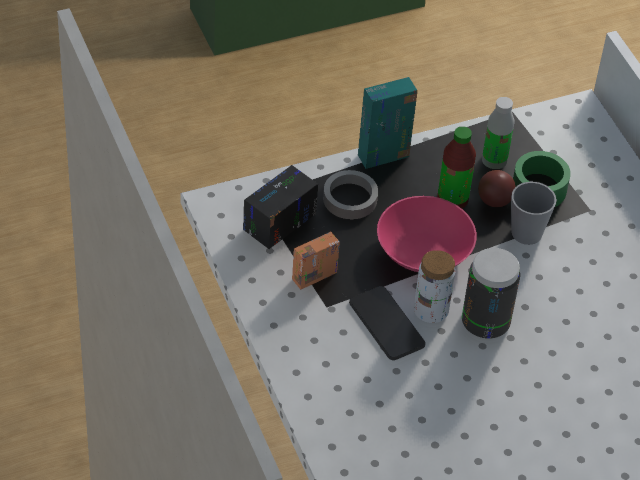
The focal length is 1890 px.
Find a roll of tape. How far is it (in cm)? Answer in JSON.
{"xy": [350, 179], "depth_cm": 341.5}
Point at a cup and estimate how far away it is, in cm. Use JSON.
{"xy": [531, 211], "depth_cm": 336.3}
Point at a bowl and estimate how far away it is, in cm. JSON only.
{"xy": [425, 230], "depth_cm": 335.2}
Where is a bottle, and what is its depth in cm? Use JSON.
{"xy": [457, 168], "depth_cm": 331.2}
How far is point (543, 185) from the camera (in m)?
3.317
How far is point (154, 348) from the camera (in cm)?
291.7
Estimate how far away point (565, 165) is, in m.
3.414
